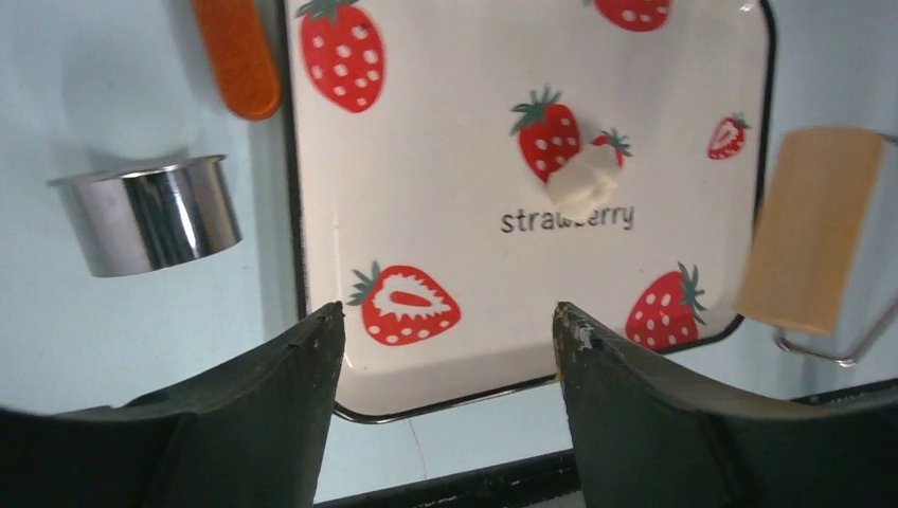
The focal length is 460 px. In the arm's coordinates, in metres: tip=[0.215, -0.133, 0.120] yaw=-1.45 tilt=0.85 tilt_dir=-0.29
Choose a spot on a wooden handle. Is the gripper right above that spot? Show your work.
Wooden handle: at (830, 156)
Going straight down, the gripper lands at: (367, 269)
Error right in the image ≈ 0.190 m
Error up in the image ≈ 0.056 m
Image right, in the arm's axes = (cos(yaw), sin(yaw)) = (cos(-1.45), sin(-1.45)) = (0.121, -0.993)
Image up, in the arm's axes = (-sin(yaw), cos(yaw)) = (0.993, 0.121)
Move = error right × image right + error up × image up = 0.190 × (0.121, -0.993) + 0.056 × (0.993, 0.121) = (0.079, -0.182) m
Target = tip + move = (0.215, -0.133) + (0.079, -0.182) = (0.294, -0.315) m
Length of the move = √(0.079² + (-0.182)²) = 0.198 m
Lined up (within 0.02 m)? 0.198 ≥ 0.02, so no
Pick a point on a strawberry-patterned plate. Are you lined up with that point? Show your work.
Strawberry-patterned plate: at (456, 92)
Going straight down, the gripper lands at: (367, 269)
Error right in the image ≈ 0.052 m
Error up in the image ≈ 0.097 m
Image right, in the arm's axes = (cos(yaw), sin(yaw)) = (cos(-1.45), sin(-1.45)) = (0.121, -0.993)
Image up, in the arm's axes = (-sin(yaw), cos(yaw)) = (0.993, 0.121)
Move = error right × image right + error up × image up = 0.052 × (0.121, -0.993) + 0.097 × (0.993, 0.121) = (0.103, -0.040) m
Target = tip + move = (0.215, -0.133) + (0.103, -0.040) = (0.318, -0.173) m
Length of the move = √(0.103² + (-0.040)²) = 0.110 m
Lined up (within 0.02 m)? 0.110 ≥ 0.02, so no
